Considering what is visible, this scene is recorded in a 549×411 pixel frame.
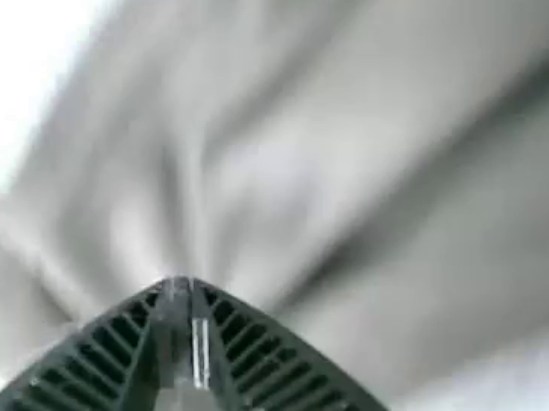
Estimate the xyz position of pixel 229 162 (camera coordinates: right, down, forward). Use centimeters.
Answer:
(-1.3, -1.2, 19.1)

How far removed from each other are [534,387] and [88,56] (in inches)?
7.23

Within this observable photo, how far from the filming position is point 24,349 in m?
0.221

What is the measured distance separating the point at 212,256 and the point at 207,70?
5.4 cm

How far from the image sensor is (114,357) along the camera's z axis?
4.25 inches

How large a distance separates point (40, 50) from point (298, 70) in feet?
0.216

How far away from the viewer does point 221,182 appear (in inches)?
7.62

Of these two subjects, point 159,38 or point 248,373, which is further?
point 159,38

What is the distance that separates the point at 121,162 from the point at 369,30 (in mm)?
76

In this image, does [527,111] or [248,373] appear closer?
[248,373]

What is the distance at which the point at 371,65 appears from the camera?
17.8 cm

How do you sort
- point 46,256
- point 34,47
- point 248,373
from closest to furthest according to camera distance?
point 248,373, point 34,47, point 46,256

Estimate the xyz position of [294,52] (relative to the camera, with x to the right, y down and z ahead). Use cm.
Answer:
(0.5, -3.9, 17.4)

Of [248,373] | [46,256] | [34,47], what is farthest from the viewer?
[46,256]

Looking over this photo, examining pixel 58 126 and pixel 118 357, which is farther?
pixel 58 126

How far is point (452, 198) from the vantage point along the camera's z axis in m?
0.194

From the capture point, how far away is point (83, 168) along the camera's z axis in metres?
0.189

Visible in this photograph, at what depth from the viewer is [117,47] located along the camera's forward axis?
0.171 meters

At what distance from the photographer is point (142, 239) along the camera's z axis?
20.4 cm

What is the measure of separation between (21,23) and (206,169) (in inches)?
2.46

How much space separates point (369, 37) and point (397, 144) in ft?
0.095

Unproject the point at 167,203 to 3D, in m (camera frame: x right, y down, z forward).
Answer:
(-0.031, -0.001, 0.199)

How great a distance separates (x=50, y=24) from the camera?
166 mm
